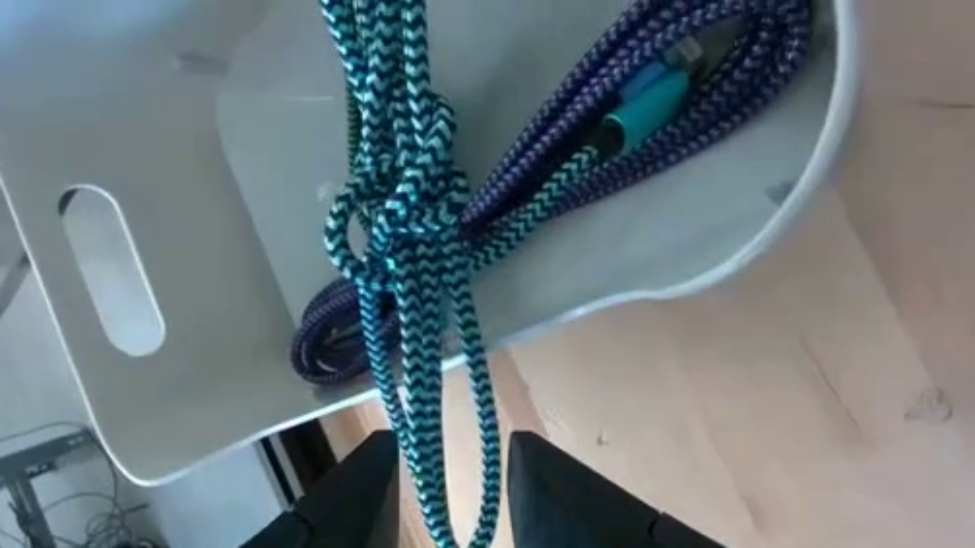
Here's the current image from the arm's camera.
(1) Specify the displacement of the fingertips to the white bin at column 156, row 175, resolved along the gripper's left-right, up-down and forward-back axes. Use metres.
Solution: 0.097 m to the left, 0.040 m up, 0.123 m forward
